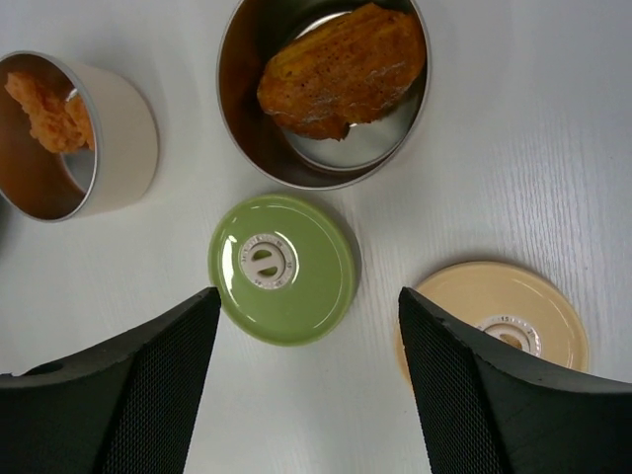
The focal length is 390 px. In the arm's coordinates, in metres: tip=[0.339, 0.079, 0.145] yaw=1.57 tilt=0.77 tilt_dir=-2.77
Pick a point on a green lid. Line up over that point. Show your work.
Green lid: at (281, 269)
Going straight down, the gripper lands at: (369, 239)
Gap right in the picture ≈ -0.063 m
Gap up in the picture ≈ -0.025 m
Picture right, in the arm's axes = (cos(yaw), sin(yaw)) = (cos(1.57), sin(1.57)) = (0.001, 1.000)
Picture up, in the arm's axes = (-sin(yaw), cos(yaw)) = (-1.000, 0.001)
Move = gap right × picture right + gap up × picture up = -0.063 × (0.001, 1.000) + (-0.025) × (-1.000, 0.001) = (0.025, -0.063) m
Goal = tip + move = (0.339, 0.079) + (0.025, -0.063) = (0.364, 0.016) m
Distance to move = √(0.025² + (-0.063)²) = 0.068 m
Lined up before the move (within 0.02 m)? 0.068 ≥ 0.02, so no
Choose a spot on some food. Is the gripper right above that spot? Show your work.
Food: at (348, 71)
Going straight down, the gripper lands at: (369, 239)
Gap right in the picture ≈ -0.003 m
Gap up in the picture ≈ 0.097 m
Picture right, in the arm's axes = (cos(yaw), sin(yaw)) = (cos(1.57), sin(1.57)) = (0.001, 1.000)
Picture up, in the arm's axes = (-sin(yaw), cos(yaw)) = (-1.000, 0.001)
Move = gap right × picture right + gap up × picture up = -0.003 × (0.001, 1.000) + 0.097 × (-1.000, 0.001) = (-0.097, -0.003) m
Goal = tip + move = (0.339, 0.079) + (-0.097, -0.003) = (0.242, 0.076) m
Distance to move = √((-0.097)² + (-0.003)²) = 0.097 m
Lined up (within 0.02 m)? 0.097 ≥ 0.02, so no
